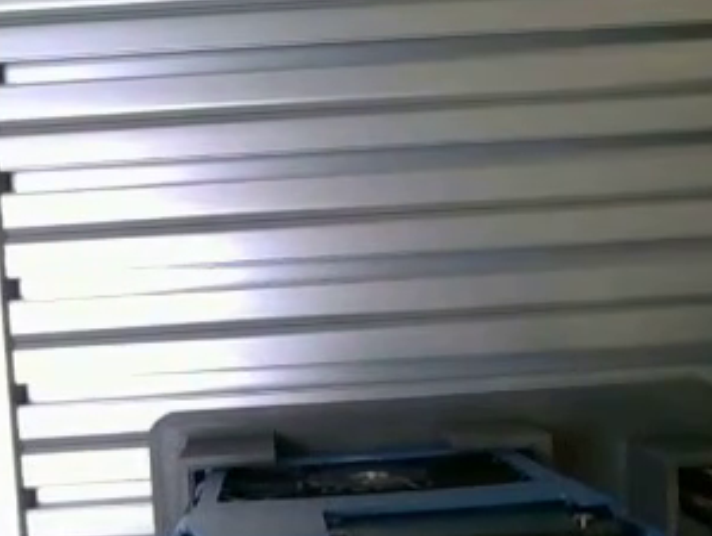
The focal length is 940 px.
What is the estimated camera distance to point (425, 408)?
35.3 cm

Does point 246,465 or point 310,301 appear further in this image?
point 310,301

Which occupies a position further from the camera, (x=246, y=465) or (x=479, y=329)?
(x=479, y=329)

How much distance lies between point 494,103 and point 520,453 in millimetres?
133

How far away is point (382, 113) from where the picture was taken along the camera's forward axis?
0.361m

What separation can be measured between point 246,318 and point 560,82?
14.8cm

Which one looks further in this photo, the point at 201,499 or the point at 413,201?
the point at 413,201

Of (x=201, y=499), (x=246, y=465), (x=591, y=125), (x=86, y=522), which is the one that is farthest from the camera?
(x=591, y=125)

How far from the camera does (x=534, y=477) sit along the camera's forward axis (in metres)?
0.271

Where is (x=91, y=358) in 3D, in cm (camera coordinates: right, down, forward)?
(-10.0, 3.4, 34.7)

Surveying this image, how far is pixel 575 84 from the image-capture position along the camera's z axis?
368 millimetres

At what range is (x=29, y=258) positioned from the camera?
0.347m

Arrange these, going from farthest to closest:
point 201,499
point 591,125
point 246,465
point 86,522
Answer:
1. point 591,125
2. point 86,522
3. point 246,465
4. point 201,499

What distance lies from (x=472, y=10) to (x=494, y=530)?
0.714 ft

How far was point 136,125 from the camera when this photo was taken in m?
0.352

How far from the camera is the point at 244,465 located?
30.5cm

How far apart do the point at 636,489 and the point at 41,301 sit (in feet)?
0.763

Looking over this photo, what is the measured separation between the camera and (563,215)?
0.366 metres

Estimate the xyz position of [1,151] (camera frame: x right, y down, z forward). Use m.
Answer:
(-0.133, -0.044, 0.348)

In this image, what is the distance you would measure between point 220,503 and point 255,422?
108 millimetres

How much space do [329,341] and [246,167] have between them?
0.072 m

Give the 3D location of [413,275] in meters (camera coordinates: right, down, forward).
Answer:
(0.021, 0.003, 0.360)

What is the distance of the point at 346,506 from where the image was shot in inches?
9.28
